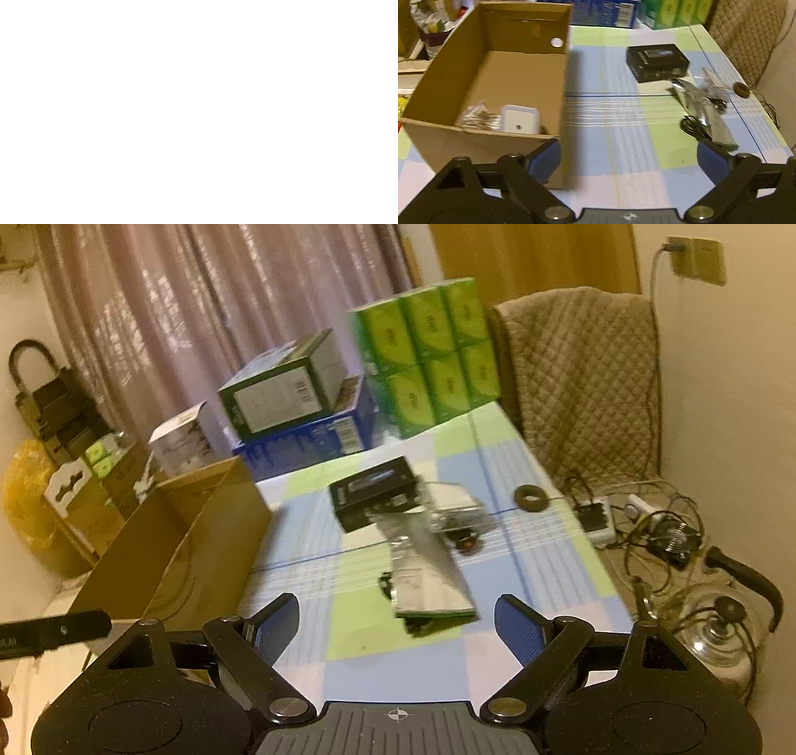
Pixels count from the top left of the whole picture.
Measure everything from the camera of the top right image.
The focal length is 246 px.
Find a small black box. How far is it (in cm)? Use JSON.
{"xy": [657, 62], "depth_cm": 53.1}
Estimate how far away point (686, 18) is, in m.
0.77
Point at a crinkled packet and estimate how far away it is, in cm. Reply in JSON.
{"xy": [479, 116], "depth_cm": 35.3}
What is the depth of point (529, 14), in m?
0.47
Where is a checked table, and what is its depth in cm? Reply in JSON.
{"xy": [620, 111], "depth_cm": 46.3}
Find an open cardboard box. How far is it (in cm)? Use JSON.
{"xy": [502, 71], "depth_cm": 47.3}
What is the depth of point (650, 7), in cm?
70.2
